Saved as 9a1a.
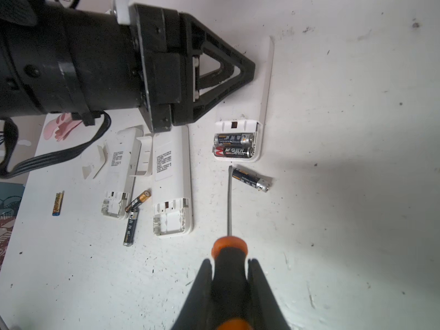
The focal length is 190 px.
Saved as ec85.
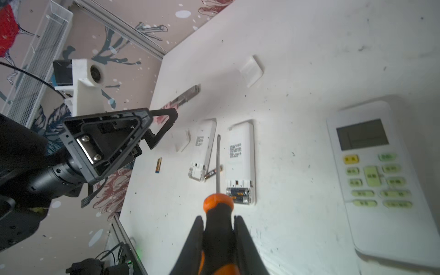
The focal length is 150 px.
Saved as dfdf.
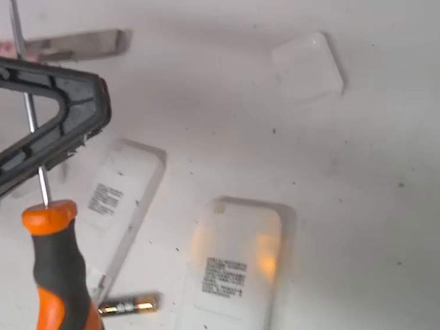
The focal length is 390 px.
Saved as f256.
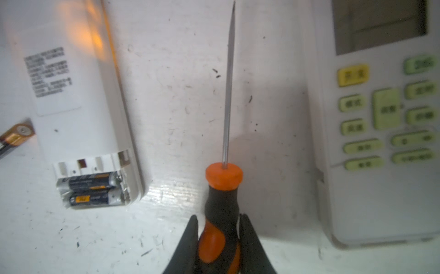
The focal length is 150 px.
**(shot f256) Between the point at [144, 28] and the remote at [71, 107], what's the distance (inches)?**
2.3in

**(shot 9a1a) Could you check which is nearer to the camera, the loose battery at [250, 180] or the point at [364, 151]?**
the point at [364, 151]

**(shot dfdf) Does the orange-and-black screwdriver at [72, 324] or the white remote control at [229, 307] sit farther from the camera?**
the white remote control

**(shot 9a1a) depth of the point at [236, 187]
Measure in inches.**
7.6in

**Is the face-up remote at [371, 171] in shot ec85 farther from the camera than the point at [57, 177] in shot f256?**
yes

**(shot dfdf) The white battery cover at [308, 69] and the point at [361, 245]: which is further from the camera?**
the white battery cover at [308, 69]

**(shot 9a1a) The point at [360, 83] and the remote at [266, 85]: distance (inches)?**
3.2in

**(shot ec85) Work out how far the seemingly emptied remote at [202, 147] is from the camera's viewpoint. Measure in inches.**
13.2in

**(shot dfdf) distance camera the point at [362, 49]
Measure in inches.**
12.1in

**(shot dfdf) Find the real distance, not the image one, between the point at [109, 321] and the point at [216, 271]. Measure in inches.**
3.5in

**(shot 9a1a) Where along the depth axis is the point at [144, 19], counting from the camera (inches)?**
3.7in

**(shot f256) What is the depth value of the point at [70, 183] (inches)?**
3.8in

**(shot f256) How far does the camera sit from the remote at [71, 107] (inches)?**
3.3in

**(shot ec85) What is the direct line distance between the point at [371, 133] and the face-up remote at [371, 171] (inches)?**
1.4in

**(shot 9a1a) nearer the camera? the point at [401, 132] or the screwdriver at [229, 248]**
the screwdriver at [229, 248]

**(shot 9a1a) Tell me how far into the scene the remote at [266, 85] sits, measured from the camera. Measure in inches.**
7.3in

